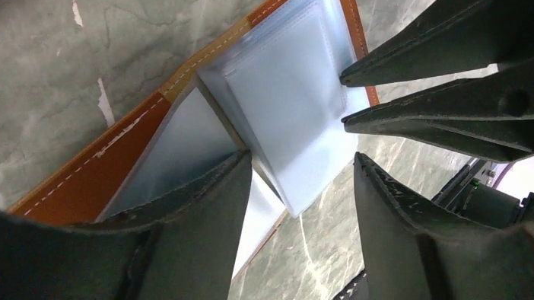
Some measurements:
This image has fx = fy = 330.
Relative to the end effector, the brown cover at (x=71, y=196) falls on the left.
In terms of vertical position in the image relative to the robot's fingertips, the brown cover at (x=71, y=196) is further down.
